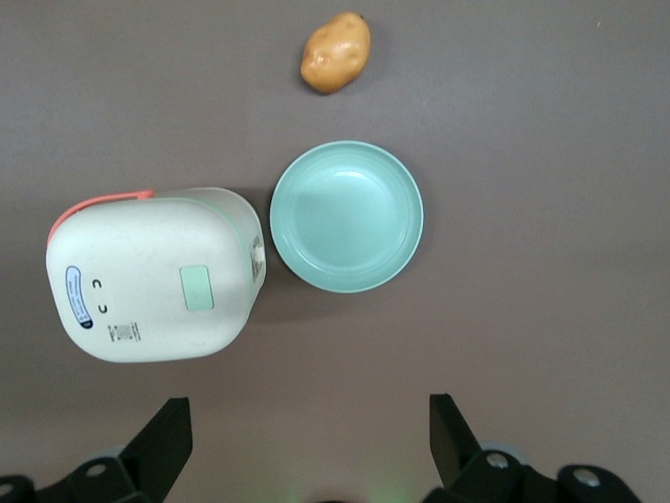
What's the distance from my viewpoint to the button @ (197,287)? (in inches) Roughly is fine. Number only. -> 15
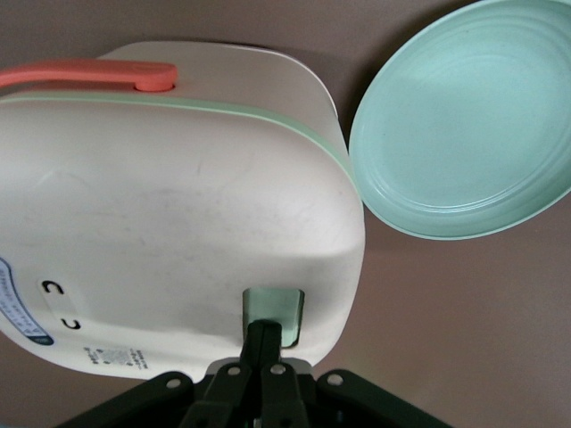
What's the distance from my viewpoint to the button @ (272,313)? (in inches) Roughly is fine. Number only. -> 6
